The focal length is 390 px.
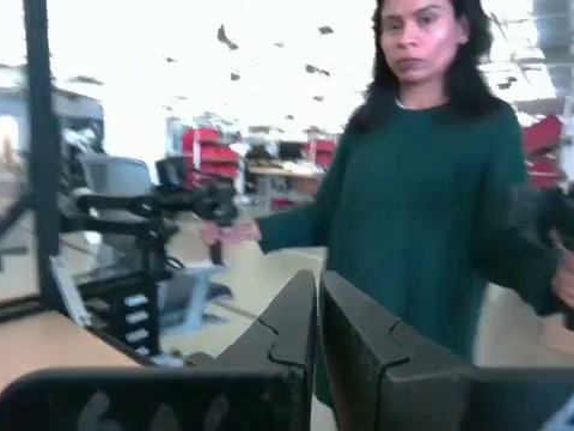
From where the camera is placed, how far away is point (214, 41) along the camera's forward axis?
4.57 metres

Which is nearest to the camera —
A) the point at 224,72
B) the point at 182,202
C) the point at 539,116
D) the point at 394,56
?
the point at 394,56

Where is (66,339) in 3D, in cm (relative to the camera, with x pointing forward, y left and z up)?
(66.5, 38.7, -21.7)

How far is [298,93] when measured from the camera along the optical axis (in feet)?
16.15

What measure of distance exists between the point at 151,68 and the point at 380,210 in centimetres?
451.1

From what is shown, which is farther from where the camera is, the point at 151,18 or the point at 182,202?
the point at 151,18

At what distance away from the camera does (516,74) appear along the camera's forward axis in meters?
4.07

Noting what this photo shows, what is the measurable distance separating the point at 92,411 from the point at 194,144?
5.00 m

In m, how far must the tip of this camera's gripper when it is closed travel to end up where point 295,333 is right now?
0.04

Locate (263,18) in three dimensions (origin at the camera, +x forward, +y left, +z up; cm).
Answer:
(457.2, 27.8, 232.1)

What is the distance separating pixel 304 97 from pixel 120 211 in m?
4.29

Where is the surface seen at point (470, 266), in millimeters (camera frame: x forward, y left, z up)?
(679, -321, -89)

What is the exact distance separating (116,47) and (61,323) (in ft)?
14.57

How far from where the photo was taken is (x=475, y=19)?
0.68 meters

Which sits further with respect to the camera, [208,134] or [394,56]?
[208,134]

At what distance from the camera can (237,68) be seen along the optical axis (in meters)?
4.70

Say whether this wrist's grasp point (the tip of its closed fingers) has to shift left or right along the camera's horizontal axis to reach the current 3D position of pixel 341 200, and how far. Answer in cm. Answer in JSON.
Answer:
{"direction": "right", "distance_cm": 9.9}

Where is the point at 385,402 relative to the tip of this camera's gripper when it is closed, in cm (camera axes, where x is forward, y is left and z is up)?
(-5.3, -0.6, -0.7)

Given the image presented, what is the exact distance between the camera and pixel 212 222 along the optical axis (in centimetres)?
87.2

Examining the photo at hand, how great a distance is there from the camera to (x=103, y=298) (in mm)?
872

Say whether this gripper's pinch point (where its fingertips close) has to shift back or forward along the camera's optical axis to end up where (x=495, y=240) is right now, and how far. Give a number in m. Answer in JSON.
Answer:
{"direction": "forward", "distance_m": 0.507}

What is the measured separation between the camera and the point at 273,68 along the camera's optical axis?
476.9cm

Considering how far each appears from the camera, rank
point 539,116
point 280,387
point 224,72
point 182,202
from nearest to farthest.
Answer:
point 280,387, point 182,202, point 539,116, point 224,72

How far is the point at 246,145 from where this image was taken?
16.246 feet

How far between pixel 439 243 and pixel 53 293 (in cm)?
74.8

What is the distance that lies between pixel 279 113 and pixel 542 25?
287.9 cm
